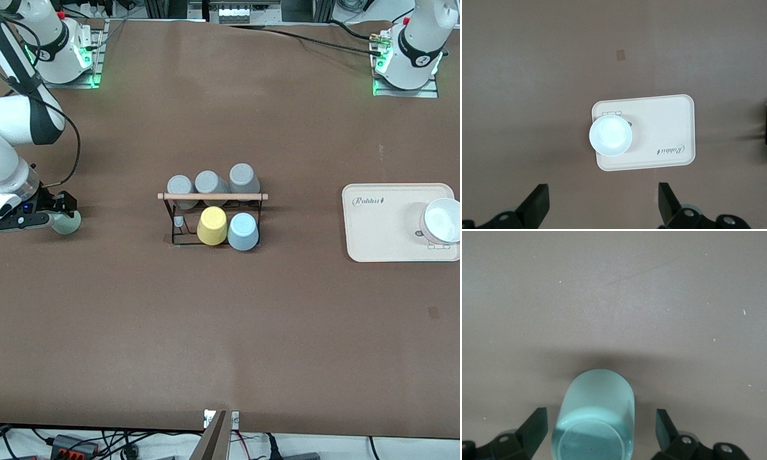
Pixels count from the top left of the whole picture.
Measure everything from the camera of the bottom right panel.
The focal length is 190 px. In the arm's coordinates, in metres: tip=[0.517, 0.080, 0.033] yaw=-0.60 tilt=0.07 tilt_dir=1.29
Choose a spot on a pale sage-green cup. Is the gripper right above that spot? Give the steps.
Pale sage-green cup: at (600, 397)
Going straight down, the gripper lands at: (603, 413)
Gap right in the picture ≈ 0.001 m
Gap up in the picture ≈ 0.022 m
Picture right, in the arm's axes = (cos(yaw), sin(yaw)) = (cos(-0.60), sin(-0.60)) = (0.825, -0.565)
Picture up, in the arm's axes = (-sin(yaw), cos(yaw)) = (0.565, 0.825)
Move = gap right × picture right + gap up × picture up = 0.001 × (0.825, -0.565) + 0.022 × (0.565, 0.825) = (0.013, 0.018) m
Goal = tip + move = (0.517, 0.080) + (0.013, 0.018) = (0.530, 0.098) m
Length of the move = √(0.013² + 0.018²) = 0.022 m
Lined up (within 0.02 m)? 0.022 ≥ 0.02, so no
